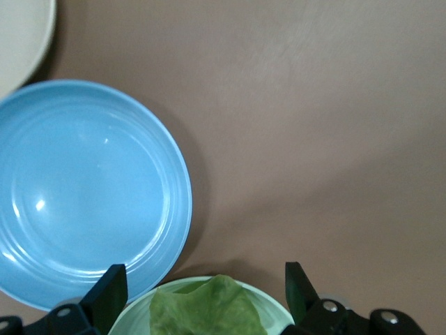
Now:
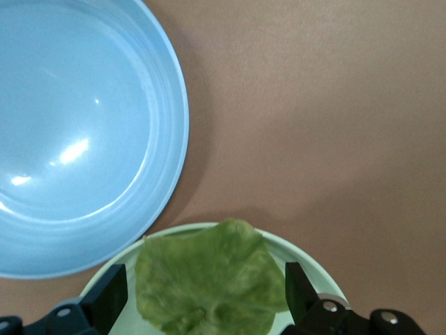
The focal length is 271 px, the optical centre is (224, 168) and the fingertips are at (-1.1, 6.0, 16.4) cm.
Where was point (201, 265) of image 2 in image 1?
[198, 311]
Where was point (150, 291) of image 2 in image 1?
[161, 324]
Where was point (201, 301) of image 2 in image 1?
[197, 333]
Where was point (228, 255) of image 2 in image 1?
[217, 300]
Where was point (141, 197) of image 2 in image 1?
[157, 255]
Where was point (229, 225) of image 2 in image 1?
[218, 279]
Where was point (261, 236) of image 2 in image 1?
[241, 286]
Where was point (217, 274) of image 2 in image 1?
[209, 314]
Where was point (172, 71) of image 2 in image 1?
[178, 162]
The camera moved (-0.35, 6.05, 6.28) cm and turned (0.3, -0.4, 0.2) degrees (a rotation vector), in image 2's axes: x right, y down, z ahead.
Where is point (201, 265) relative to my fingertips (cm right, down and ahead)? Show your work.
Match in image 1: (198, 311)
Lens distortion: small
With the camera's turn undone = (198, 311) rotated by (-0.3, 0.4, -0.2) degrees = (200, 313)
Disparity in y = 313 - 265 = 48 px
Pixels from centre = 313 - 168 = 145 px
Depth = (focal length * move down - pixels from centre * move ahead) / disparity = (271 * 6.05 - 145 * 6.28) / 48 = (1639.55 - 910.6) / 48 = 728.95 / 48 = 15.2 cm
Right of the camera = (x - centre x) * depth / focal length = (201 - 224) * 15.2 / 271 = -1.3 cm
Down from the camera = (y - centre y) * depth / focal length = (265 - 168) * 15.2 / 271 = 5.4 cm
Offset = (right, down, depth) - fingertips = (-1.3, 5.4, 15.2) - (-1.1, 6.0, 16.4) = (-0.2, -0.6, -1.2) cm
Would the fingertips close on that exact spot? yes
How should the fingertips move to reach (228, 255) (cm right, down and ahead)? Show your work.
Match in image 1: (217, 300)
Lens distortion: small
With the camera's turn undone = (217, 300) rotated by (-0.3, 0.4, -0.2) degrees = (219, 302)
Disparity in y = 302 - 255 = 47 px
Pixels from centre = 302 - 168 = 134 px
Depth = (focal length * move down - pixels from centre * move ahead) / disparity = (271 * 6.05 - 134 * 6.28) / 47 = (1639.55 - 841.52) / 47 = 798.03 / 47 = 17.0 cm
Right of the camera = (x - centre x) * depth / focal length = (228 - 224) * 17.0 / 271 = 0.3 cm
Down from the camera = (y - centre y) * depth / focal length = (255 - 168) * 17.0 / 271 = 5.5 cm
Offset = (right, down, depth) - fingertips = (0.3, 5.5, 17.0) - (-1.1, 6.0, 16.4) = (1.4, -0.5, 0.6) cm
Would the fingertips close on that exact spot? maybe
